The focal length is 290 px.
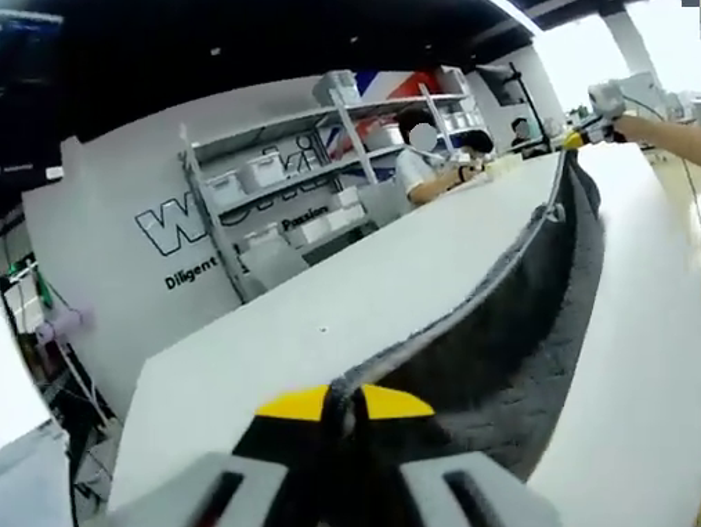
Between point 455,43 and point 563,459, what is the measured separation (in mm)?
5605

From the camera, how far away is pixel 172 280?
209.5cm

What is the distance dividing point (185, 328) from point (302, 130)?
2.29m

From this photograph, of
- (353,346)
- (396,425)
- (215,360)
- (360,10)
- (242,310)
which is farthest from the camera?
(360,10)

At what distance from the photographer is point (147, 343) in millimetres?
1909

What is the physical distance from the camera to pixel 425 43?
3.54 meters

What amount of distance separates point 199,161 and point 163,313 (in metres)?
1.37

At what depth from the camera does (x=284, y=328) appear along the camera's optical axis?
25.98 inches

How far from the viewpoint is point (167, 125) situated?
2118 millimetres

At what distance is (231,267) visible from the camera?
233.9 centimetres

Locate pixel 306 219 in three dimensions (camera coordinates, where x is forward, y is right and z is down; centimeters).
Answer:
(284.1, -44.0, -43.6)

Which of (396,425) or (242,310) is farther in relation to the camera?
(242,310)

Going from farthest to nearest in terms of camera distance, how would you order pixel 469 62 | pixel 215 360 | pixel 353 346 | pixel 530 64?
pixel 469 62 → pixel 530 64 → pixel 215 360 → pixel 353 346

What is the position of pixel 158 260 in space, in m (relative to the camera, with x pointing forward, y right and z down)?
(2.038, -1.598, -0.011)

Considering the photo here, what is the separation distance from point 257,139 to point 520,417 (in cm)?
282.1

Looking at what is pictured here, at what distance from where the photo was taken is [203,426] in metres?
0.37

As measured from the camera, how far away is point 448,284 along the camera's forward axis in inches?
20.15

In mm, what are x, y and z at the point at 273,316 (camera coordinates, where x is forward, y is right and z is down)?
(784, -216, 147)

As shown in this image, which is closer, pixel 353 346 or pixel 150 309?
pixel 353 346

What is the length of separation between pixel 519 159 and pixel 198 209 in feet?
8.23

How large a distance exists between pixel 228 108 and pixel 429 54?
354.7 cm

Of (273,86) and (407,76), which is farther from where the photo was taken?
(407,76)

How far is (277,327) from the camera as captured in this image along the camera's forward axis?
2.259 feet
